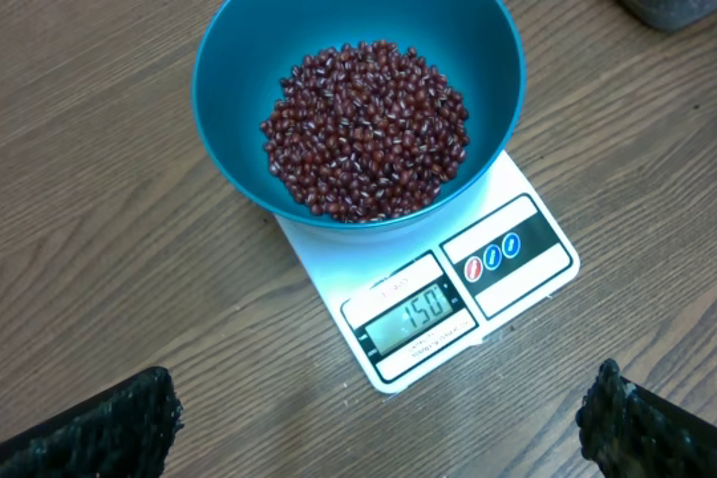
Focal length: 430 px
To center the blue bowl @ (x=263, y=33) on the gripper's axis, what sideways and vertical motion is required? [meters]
left by 0.073 m; up by 0.070 m

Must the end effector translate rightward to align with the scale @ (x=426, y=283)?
yes

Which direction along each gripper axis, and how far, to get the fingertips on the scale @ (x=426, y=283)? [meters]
right by 0.024 m; down by 0.070 m; forward by 0.158 m

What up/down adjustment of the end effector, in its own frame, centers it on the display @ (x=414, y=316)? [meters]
down by 0.087 m

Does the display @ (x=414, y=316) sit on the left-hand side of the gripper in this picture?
no

